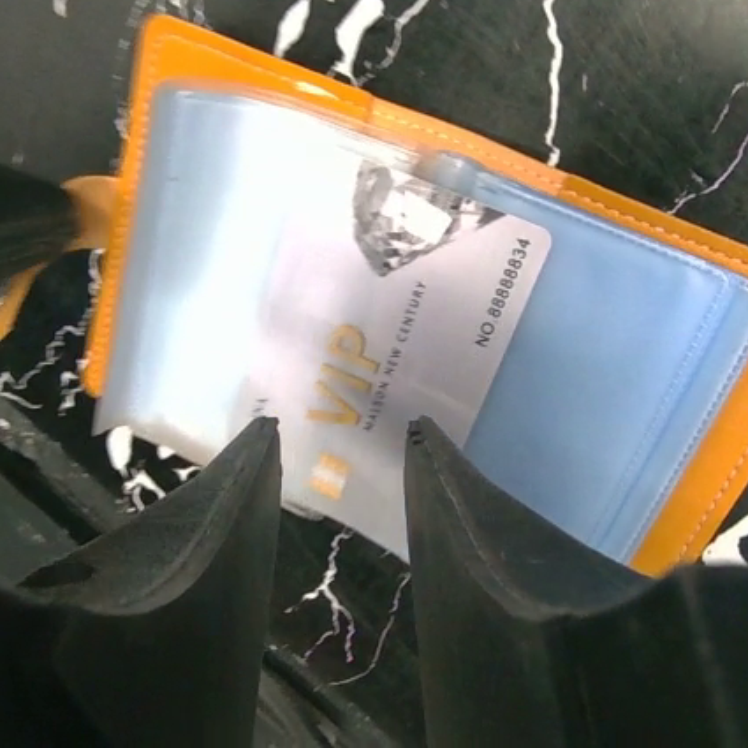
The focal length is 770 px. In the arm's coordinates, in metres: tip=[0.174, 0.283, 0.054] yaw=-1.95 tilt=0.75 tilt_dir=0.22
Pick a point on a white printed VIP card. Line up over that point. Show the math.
White printed VIP card: pixel (407, 268)
Spot straight below the gripper: (390, 392)
Offset right in the image ≈ 0.004 m
Offset up in the image ≈ 0.028 m
Image right, in the arm's axes = (cos(yaw), sin(yaw)) = (cos(-1.95), sin(-1.95)) = (-0.370, -0.929)
Image up, in the arm's axes = (-sin(yaw), cos(yaw)) = (0.929, -0.370)
Move = offset right * image right + offset up * image up = 0.004 * (-0.370, -0.929) + 0.028 * (0.929, -0.370) = (0.025, -0.014) m
New position = tip + move = (0.174, 0.283) + (0.025, -0.014) = (0.199, 0.269) m
Distance to move = sqrt(0.025^2 + (-0.014)^2) = 0.029 m
Lined up to begin with (within 0.02 m)? 0.029 >= 0.02, so no
